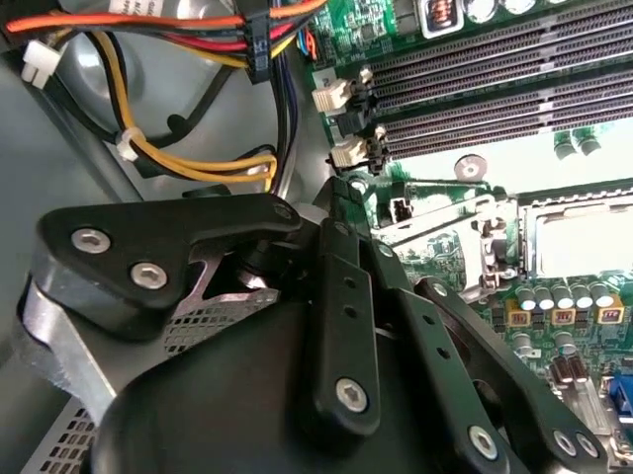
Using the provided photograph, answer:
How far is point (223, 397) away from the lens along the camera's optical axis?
6.1 centimetres

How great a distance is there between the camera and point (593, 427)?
0.627 ft

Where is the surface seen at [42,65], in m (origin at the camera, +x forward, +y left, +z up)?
(0.145, 0.103, 0.064)

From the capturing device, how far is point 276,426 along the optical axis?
0.06 metres

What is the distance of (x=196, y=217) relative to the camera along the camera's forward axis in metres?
0.09

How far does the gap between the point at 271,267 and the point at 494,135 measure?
8.6 centimetres

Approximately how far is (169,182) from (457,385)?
16.0 centimetres

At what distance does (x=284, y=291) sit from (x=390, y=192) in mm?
69

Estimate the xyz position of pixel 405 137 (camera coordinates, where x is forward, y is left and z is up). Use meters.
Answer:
(0.137, -0.031, 0.034)

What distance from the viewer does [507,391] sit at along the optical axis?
0.10m

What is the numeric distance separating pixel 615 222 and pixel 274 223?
12.7cm

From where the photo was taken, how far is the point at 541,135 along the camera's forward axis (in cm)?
13.4

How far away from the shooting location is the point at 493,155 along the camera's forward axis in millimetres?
142

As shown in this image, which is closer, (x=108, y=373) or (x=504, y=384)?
(x=108, y=373)

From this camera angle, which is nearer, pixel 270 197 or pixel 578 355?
pixel 270 197

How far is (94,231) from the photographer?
74 mm

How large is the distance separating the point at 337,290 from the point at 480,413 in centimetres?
3.7

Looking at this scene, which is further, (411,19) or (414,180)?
(414,180)

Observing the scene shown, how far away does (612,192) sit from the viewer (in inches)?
5.47

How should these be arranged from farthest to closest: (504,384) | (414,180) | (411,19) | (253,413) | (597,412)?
(597,412) > (414,180) > (411,19) > (504,384) > (253,413)

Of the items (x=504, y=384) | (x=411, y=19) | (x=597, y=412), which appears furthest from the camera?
(x=597, y=412)

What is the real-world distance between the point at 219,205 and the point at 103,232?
3.2 centimetres

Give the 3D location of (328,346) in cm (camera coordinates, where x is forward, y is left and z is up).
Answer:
(7.1, -0.2, -2.0)
